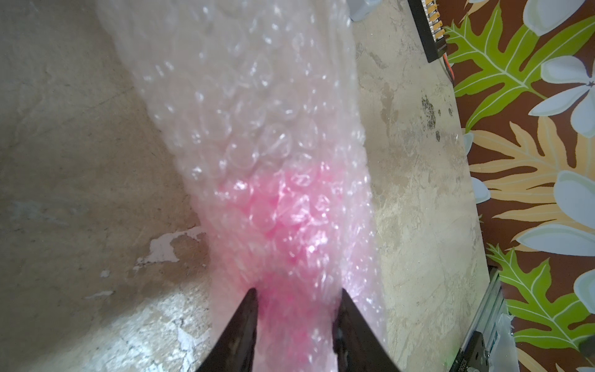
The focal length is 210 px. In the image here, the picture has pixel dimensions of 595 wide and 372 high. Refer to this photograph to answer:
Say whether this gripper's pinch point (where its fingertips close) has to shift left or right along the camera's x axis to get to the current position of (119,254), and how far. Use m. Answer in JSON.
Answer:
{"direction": "left", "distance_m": 0.095}

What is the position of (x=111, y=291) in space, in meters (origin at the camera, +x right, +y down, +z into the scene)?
(-0.097, 0.053, 0.108)

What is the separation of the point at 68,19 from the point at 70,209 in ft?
0.305

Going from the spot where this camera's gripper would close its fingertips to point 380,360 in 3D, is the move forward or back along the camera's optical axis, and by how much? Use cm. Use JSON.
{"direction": "back", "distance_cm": 3.6}

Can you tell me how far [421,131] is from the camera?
0.342m

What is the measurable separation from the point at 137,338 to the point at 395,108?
34.6 centimetres

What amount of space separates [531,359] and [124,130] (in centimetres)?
88.9

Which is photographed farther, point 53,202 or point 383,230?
point 383,230

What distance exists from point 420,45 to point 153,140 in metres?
0.448

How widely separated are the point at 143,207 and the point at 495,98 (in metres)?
0.657

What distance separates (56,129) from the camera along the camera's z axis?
10.3 cm

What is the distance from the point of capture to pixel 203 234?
137mm

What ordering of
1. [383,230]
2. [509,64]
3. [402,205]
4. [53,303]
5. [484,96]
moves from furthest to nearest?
[484,96], [509,64], [402,205], [383,230], [53,303]

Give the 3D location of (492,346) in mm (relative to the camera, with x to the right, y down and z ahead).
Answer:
(382, 297, 405)

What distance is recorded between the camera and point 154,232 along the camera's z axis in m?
0.122

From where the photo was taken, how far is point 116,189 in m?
0.114

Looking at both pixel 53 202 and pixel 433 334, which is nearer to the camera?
pixel 53 202

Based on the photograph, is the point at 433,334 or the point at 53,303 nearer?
the point at 53,303

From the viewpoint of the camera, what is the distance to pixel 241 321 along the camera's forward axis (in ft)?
0.240

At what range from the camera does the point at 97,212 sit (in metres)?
0.108

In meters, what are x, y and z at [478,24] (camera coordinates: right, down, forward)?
(0.400, -0.329, 0.457)

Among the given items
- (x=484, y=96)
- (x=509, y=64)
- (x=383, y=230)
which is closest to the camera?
(x=383, y=230)

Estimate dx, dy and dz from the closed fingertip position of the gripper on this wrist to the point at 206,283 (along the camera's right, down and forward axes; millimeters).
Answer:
(-58, 10, 39)

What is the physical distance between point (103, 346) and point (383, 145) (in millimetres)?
295

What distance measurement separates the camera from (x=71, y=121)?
10.6 centimetres

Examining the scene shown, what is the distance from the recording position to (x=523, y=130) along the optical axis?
1.434 ft

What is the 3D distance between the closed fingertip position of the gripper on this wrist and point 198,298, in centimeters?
7.4
